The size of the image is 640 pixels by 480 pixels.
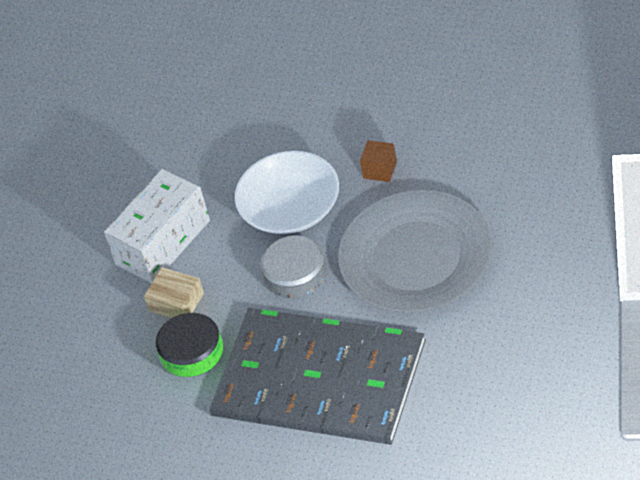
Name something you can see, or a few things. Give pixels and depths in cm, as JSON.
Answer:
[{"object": "block", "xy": [173, 293], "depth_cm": 322.4}, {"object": "bowl", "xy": [287, 192], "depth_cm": 334.1}]

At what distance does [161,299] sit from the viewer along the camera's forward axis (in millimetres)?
3220

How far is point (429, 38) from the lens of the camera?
3487mm

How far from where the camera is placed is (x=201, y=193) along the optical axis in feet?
10.795

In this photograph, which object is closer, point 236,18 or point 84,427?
point 84,427

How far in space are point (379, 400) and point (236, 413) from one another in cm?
18.4

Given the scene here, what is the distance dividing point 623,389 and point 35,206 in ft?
2.910

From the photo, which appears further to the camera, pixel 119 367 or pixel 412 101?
pixel 412 101

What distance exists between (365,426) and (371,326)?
156 millimetres

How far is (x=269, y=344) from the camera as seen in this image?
3168mm

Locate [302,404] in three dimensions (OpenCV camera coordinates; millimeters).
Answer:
(-22, 209, 3100)

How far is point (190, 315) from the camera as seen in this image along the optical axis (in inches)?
125.71

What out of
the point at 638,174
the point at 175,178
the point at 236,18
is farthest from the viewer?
the point at 236,18

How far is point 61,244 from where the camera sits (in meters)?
3.351

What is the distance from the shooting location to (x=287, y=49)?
351.7 centimetres

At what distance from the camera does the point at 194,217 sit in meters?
3.300

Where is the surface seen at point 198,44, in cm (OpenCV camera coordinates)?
(-17.7, -28.5, 355.1)

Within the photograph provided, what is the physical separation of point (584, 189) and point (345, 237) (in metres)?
0.327
